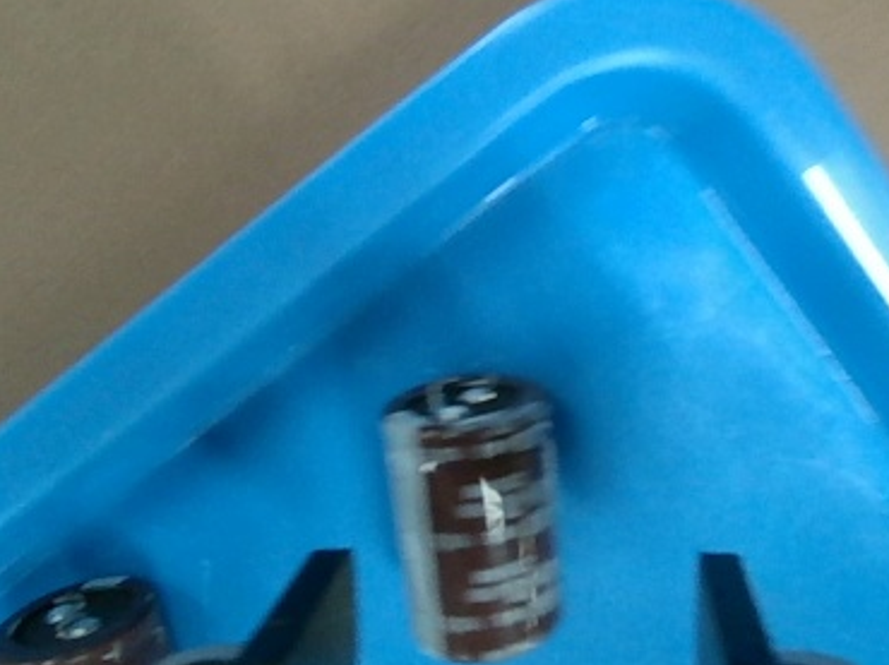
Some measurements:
**Question:** Looking at the picture, what's the actual width of the brown electrolytic capacitor at 479,517 (m)? A rough figure will do.
**Answer:** 0.03 m

**Question:** So how long's the brown electrolytic capacitor at 479,517?
1) 0.08 m
2) 0.06 m
**Answer:** 2

